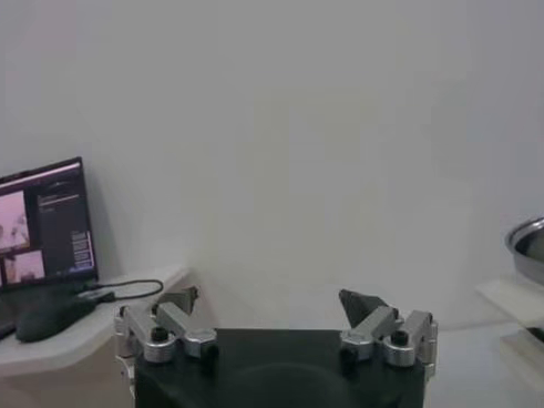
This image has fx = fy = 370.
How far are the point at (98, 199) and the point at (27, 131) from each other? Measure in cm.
I'd say 22.4 centimetres.
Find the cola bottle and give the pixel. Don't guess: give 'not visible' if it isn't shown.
not visible
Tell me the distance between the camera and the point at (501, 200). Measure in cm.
63.5 centimetres, roughly.
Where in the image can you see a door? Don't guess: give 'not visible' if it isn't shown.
not visible
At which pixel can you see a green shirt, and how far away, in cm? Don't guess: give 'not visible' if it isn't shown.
not visible
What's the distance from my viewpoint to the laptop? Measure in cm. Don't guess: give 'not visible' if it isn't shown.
Approximately 74.7 centimetres.
